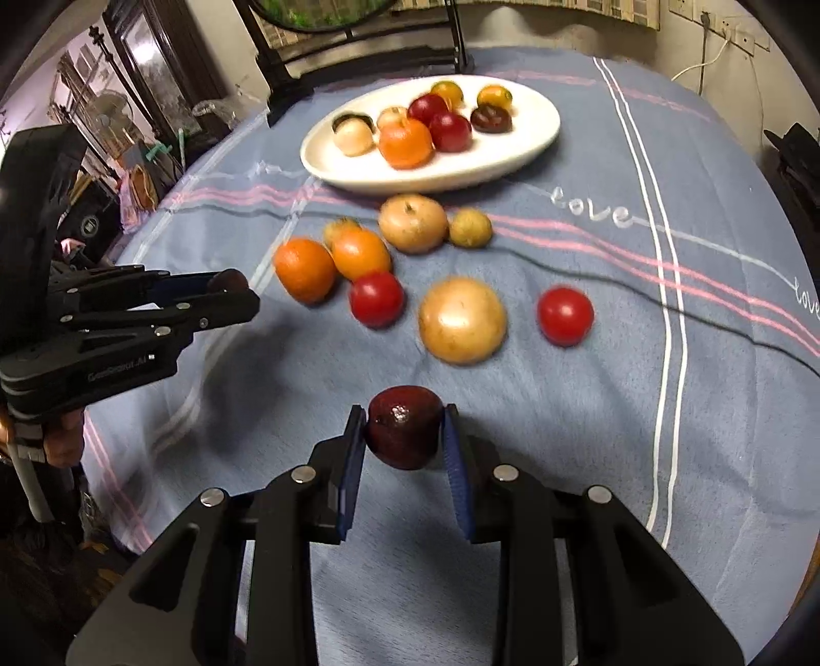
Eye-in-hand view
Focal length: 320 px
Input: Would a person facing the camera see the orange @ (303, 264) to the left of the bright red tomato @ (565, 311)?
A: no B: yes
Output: A
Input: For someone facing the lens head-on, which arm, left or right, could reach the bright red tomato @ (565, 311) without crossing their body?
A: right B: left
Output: B
